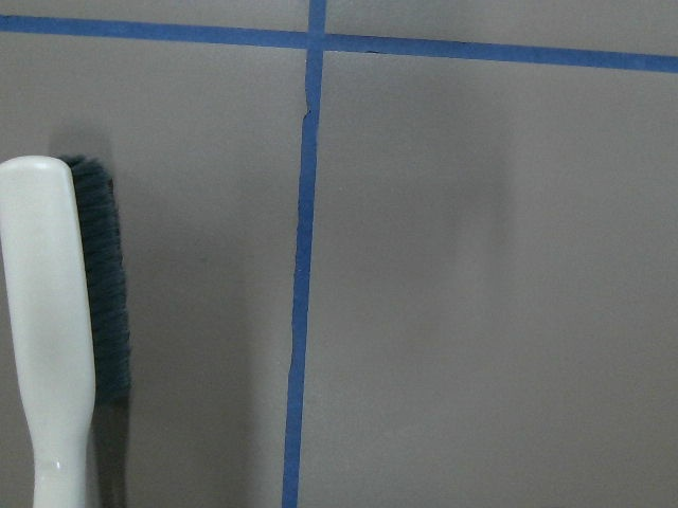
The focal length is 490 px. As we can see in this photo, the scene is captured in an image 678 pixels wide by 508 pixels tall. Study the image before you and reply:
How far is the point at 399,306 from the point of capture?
0.311 metres

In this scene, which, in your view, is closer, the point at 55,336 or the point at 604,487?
the point at 55,336

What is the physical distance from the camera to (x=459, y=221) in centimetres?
30.8

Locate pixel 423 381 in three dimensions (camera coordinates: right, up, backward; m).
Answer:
(0.053, -0.083, -0.314)

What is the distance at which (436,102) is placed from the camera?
30.4cm

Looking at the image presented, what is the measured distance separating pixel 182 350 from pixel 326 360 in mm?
92

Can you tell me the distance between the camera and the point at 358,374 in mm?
313

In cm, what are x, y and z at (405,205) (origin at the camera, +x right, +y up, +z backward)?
(4.1, 2.9, -30.7)

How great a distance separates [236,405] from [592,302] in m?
0.237

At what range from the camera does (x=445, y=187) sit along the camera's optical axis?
0.307 m

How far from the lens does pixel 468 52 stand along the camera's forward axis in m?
0.302

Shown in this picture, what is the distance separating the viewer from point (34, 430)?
28.2 cm

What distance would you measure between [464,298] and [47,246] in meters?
0.249

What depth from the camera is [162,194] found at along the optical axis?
1.004 ft

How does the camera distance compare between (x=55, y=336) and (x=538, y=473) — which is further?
(x=538, y=473)

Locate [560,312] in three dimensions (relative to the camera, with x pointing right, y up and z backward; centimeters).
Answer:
(14.1, -3.9, -31.3)

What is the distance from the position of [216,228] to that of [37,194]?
0.099m

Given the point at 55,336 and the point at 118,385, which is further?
the point at 118,385

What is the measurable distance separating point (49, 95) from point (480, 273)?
29.1cm

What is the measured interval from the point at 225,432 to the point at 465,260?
7.43 inches

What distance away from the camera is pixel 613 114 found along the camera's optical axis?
0.306 m
